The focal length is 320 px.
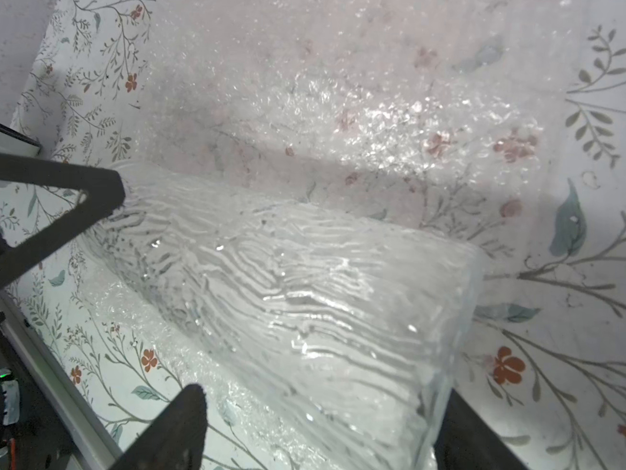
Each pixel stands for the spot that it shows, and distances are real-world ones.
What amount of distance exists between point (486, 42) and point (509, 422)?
0.174 m

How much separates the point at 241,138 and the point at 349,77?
0.088 m

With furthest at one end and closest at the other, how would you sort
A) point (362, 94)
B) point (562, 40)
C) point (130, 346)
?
point (130, 346) → point (362, 94) → point (562, 40)

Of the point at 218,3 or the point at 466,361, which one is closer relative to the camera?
the point at 466,361

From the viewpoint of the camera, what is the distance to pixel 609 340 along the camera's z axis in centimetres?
13.0

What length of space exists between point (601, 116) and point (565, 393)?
0.372 ft

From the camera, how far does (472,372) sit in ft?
0.492

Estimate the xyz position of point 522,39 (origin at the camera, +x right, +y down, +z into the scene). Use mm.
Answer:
(106, -93, 158)

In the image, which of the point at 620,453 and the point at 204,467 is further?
the point at 204,467

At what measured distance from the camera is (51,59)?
1.318 feet

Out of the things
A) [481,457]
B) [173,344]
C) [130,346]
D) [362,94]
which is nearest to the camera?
[481,457]

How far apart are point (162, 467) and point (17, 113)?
1.769ft

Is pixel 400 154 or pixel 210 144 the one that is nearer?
pixel 400 154

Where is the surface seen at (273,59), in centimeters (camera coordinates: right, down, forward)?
(-2.9, -12.0, 23.2)

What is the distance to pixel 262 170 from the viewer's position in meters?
0.223

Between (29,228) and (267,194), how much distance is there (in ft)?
1.060

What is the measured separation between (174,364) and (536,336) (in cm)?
22.4

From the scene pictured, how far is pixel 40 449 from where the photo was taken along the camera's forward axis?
28.0 cm

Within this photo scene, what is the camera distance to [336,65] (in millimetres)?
207

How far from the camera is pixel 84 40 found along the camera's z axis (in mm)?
371

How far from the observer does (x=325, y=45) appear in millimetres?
213

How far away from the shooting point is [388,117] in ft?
0.608

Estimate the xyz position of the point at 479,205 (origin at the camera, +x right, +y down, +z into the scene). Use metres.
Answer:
(0.083, -0.014, 0.157)
